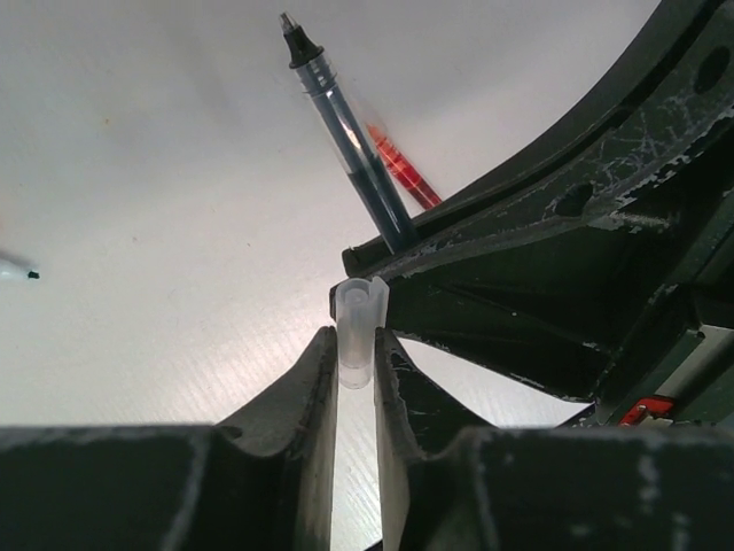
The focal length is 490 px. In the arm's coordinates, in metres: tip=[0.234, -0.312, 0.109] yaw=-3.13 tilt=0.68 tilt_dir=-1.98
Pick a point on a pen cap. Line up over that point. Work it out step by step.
Pen cap: at (360, 295)
Where the gripper would land: (293, 262)
Error right in the image ≈ 0.000 m
Error up in the image ≈ 0.014 m (measured in the arm's xy plane; from this camera angle, the point appears below the landing spot)
Image right, in the arm's axes = (cos(yaw), sin(yaw)) = (cos(-3.13), sin(-3.13)) = (-1.000, -0.012)
Image up, in the arm's axes = (-sin(yaw), cos(yaw)) = (0.012, -1.000)
Move = error right * image right + error up * image up = 0.000 * (-1.000, -0.012) + 0.014 * (0.012, -1.000) = (0.000, -0.014) m
Target = tip + move = (0.234, -0.312) + (0.000, -0.014) = (0.234, -0.326) m
Length of the move = sqrt(0.000^2 + (-0.014)^2) = 0.014 m
Lined up to begin with (within 0.02 m)? 0.014 < 0.02, so yes
